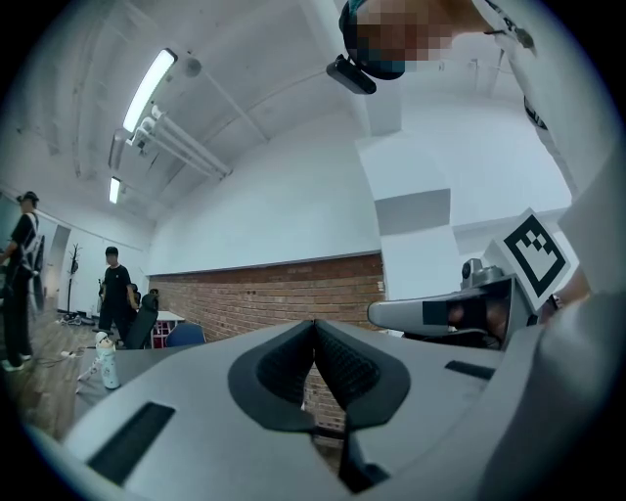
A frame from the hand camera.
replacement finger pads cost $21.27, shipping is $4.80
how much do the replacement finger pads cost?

$21.27

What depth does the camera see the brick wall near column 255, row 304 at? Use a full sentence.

The distance between the lens and the brick wall near column 255, row 304 is 127 cm.

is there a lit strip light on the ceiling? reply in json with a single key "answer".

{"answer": "yes"}

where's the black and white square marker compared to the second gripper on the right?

the marker is attached next to the second gripper, on its right side.

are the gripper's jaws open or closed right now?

closed, or very nearly

